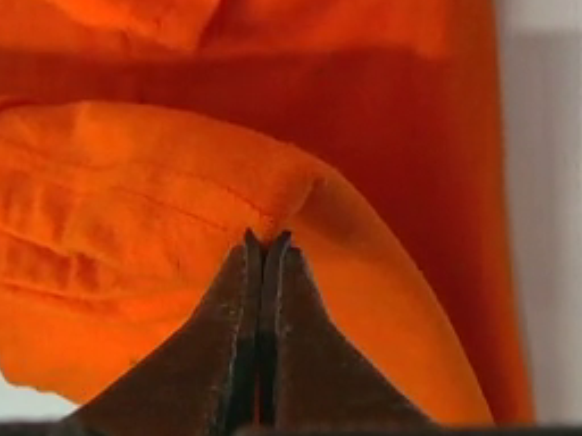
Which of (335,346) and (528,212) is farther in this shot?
(528,212)

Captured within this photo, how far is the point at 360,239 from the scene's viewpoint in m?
0.200

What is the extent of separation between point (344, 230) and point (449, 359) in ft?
0.166

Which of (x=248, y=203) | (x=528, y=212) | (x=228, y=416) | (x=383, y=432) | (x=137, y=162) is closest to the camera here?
(x=383, y=432)

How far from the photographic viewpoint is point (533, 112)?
0.219 meters

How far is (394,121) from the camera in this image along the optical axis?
22.9 cm

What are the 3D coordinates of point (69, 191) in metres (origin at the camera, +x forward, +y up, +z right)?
(0.223, 0.006, -0.054)

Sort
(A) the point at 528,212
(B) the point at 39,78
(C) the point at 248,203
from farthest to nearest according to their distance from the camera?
1. (B) the point at 39,78
2. (A) the point at 528,212
3. (C) the point at 248,203

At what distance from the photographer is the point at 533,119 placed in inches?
8.64

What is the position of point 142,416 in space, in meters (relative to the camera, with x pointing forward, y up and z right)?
(0.083, -0.018, -0.013)

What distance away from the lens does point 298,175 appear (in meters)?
0.189

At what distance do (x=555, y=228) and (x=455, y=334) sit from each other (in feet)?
0.123

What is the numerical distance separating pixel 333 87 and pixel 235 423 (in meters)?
0.162

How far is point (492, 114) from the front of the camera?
220mm

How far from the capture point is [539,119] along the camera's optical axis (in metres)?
0.219

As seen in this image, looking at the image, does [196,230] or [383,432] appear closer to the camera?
[383,432]

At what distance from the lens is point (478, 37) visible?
21.2 cm

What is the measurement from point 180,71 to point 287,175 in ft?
0.280

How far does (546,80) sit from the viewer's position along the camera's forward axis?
0.213 metres

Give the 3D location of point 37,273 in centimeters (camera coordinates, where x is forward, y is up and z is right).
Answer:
(23.7, -1.4, -6.6)

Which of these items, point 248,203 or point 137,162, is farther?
point 137,162

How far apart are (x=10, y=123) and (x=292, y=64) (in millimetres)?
77

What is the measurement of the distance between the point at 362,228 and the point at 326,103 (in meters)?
0.051
